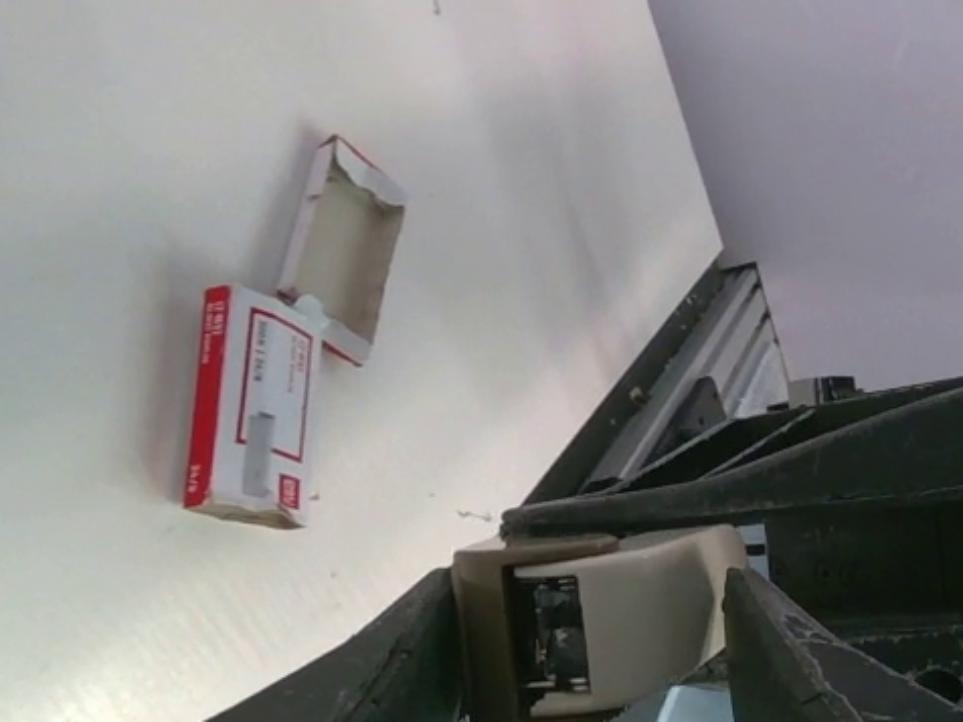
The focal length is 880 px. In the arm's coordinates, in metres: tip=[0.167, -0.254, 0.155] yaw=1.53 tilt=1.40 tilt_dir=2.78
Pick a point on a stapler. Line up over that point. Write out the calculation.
Stapler: pixel (632, 601)
Where the gripper would land: (81, 646)
Gap right in the image ≈ -0.018 m (as if seen from straight overhead; perspective puts the point's pixel right of the landing spot)
Gap up in the image ≈ -0.007 m (as if seen from straight overhead; perspective puts the point's pixel above the landing spot)
Image right, in the arm's axes = (cos(yaw), sin(yaw)) = (cos(1.53), sin(1.53)) = (0.041, 0.999)
Image up, in the arm's axes = (-sin(yaw), cos(yaw)) = (-0.999, 0.041)
Move = gap right × image right + gap up × image up = -0.018 × (0.041, 0.999) + (-0.007) × (-0.999, 0.041) = (0.006, -0.018) m
Target = tip + move = (0.167, -0.254) + (0.006, -0.018) = (0.173, -0.272) m
Distance to move = √(0.006² + (-0.018)²) = 0.019 m
Lined up already (within 0.02 m)? 0.019 < 0.02, so yes
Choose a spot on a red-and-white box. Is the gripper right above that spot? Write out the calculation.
Red-and-white box: pixel (247, 407)
Where the gripper would land: (81, 646)
Gap right in the image ≈ 0.025 m
Gap up in the image ≈ 0.071 m
Image right, in the arm's axes = (cos(yaw), sin(yaw)) = (cos(1.53), sin(1.53)) = (0.041, 0.999)
Image up, in the arm's axes = (-sin(yaw), cos(yaw)) = (-0.999, 0.041)
Move = gap right × image right + gap up × image up = 0.025 × (0.041, 0.999) + 0.071 × (-0.999, 0.041) = (-0.070, 0.028) m
Target = tip + move = (0.167, -0.254) + (-0.070, 0.028) = (0.097, -0.226) m
Distance to move = √((-0.070)² + 0.028²) = 0.075 m
Lined up (within 0.02 m)? 0.075 ≥ 0.02, so no
